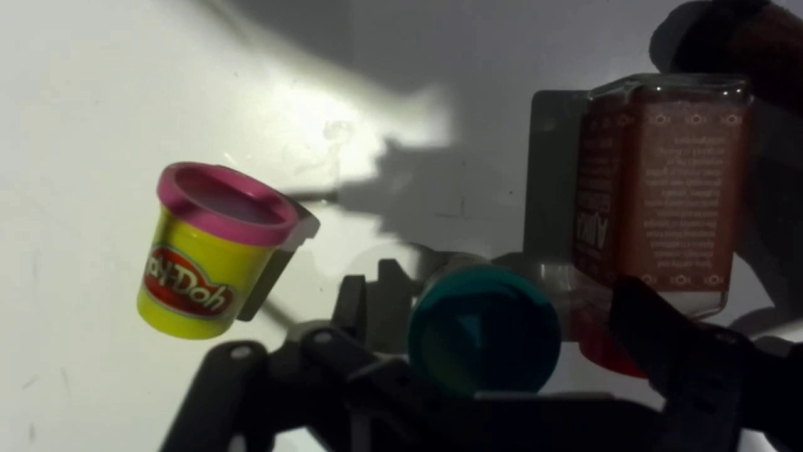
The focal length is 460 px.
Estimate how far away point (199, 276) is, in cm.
16.4
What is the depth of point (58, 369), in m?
0.216
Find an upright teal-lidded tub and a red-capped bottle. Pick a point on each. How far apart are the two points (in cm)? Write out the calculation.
Upright teal-lidded tub: pixel (483, 326), depth ≈ 15.6 cm
Red-capped bottle: pixel (665, 201), depth ≈ 15.4 cm
Offset in the image plane ≈ 7.4 cm
Depth offset = 15.6 − 15.4 = 0.2 cm
Total distance = √(offset in the image plane² + depth offset²) = √(7.4² + 0.2²) = 7.4 cm
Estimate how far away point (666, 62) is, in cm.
18.6
